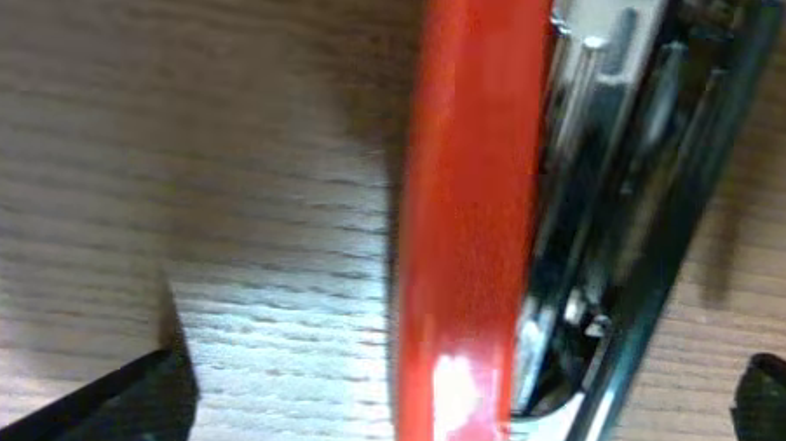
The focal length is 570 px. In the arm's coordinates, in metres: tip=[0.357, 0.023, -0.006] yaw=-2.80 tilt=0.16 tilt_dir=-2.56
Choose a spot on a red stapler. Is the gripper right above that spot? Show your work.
Red stapler: at (497, 199)
Going straight down, the gripper lands at: (452, 382)
Offset right in the image ≈ 0.004 m
Offset up in the image ≈ 0.040 m
Image right, in the arm's axes = (cos(yaw), sin(yaw)) = (cos(-2.80), sin(-2.80)) = (-0.942, -0.335)
Image up, in the arm's axes = (-sin(yaw), cos(yaw)) = (0.335, -0.942)
Move = offset right × image right + offset up × image up = 0.004 × (-0.942, -0.335) + 0.040 × (0.335, -0.942) = (0.010, -0.039) m
Target = tip + move = (0.357, 0.023) + (0.010, -0.039) = (0.367, -0.016) m
Distance to move = √(0.010² + (-0.039)²) = 0.040 m
Lined up (within 0.02 m)? 0.040 ≥ 0.02, so no
